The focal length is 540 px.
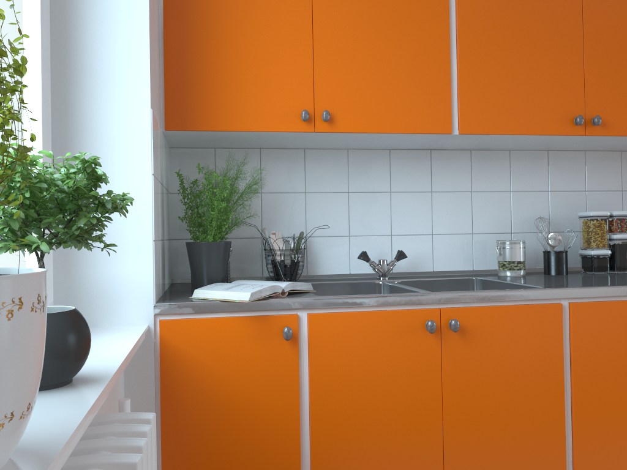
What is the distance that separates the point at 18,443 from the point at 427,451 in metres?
1.34

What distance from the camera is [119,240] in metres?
1.51

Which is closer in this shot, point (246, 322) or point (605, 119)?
point (246, 322)

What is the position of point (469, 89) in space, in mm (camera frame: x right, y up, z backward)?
(643, 519, -2022)

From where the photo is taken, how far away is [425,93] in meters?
1.99

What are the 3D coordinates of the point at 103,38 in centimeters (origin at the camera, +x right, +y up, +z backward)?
(-54, 53, -151)

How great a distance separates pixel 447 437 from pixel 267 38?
1442 mm

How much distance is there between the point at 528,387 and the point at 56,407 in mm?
1433

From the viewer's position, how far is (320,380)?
160cm

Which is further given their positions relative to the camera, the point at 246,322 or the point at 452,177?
the point at 452,177

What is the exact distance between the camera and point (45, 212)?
0.86 metres

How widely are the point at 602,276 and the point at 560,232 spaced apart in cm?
39

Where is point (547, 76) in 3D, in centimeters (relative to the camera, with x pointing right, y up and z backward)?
(95, 58, -207)

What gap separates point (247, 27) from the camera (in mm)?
1892

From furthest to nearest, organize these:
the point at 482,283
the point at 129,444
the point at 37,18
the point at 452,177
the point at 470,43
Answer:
the point at 452,177 > the point at 482,283 > the point at 470,43 > the point at 37,18 > the point at 129,444

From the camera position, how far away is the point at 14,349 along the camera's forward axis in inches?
21.3

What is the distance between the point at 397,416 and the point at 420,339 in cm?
24

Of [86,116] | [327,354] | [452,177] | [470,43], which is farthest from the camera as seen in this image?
[452,177]

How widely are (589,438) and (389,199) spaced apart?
1135mm

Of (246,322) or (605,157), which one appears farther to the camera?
(605,157)

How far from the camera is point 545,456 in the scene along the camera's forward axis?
67.3 inches

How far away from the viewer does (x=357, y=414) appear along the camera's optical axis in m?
1.61

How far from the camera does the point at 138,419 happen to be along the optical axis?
97 centimetres
